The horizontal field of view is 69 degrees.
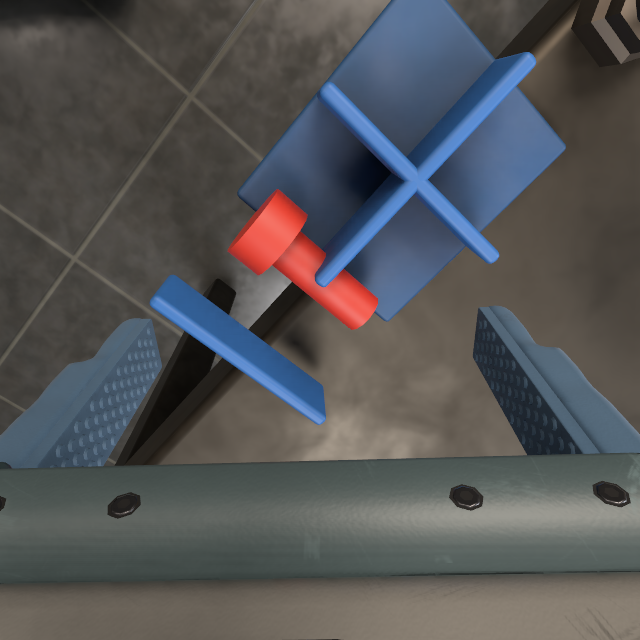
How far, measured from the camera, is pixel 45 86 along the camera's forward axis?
923mm

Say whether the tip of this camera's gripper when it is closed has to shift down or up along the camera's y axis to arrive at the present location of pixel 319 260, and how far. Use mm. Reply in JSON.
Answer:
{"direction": "up", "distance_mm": 38}

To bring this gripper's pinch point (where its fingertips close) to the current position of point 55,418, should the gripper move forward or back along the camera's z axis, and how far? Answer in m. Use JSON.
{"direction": "back", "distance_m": 0.054}

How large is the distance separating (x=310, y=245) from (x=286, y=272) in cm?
1.9

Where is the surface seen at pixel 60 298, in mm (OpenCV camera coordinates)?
(-614, -51, 1105)

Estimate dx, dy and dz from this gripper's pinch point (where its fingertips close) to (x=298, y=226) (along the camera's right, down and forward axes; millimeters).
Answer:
(-9, -53, 69)

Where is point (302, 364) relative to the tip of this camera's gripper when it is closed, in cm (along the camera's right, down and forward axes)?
(-1.0, 2.4, 14.9)

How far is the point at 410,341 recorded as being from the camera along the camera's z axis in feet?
1.013

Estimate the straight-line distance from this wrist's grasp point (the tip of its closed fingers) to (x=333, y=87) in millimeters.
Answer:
114

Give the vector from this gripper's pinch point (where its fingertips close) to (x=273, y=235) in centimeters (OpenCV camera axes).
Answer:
(-2.1, -4.7, 6.4)

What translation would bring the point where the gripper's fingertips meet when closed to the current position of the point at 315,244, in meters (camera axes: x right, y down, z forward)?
(-0.001, -0.047, 0.087)

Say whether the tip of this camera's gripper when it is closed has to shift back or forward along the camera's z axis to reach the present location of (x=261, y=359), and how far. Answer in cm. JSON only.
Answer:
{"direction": "forward", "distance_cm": 10.6}

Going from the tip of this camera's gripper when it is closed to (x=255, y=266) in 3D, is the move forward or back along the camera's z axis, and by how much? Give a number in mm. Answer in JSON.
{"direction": "forward", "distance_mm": 75}

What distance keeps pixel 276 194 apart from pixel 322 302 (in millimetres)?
62

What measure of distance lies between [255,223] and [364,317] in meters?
0.078

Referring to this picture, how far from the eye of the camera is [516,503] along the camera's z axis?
67 mm

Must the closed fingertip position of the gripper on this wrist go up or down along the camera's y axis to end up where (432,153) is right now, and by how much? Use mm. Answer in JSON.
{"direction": "up", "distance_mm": 83}

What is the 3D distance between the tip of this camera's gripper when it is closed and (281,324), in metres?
0.140

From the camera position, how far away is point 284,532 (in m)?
0.064

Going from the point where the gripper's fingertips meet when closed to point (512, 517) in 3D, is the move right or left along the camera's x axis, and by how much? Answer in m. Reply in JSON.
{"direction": "right", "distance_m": 0.028}
